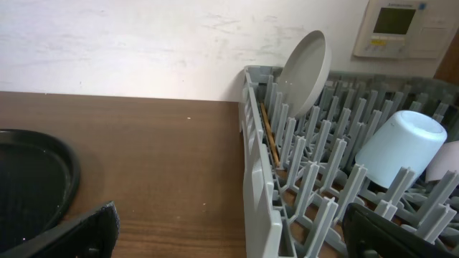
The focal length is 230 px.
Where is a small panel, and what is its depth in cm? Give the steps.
Pixel: (398, 28)
Edge pixels: (377, 19), (410, 22)
Size in the image = √((410 − 377)² + (22 − 19)²) = 33 px
Actual size ≈ 7.6 cm
Distance from the camera = focal length × actual size / size in the image = 230 × 7.6 / 33 = 53.0 cm
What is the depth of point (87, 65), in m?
0.57
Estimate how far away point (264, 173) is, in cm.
21.4
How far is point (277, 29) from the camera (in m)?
0.54
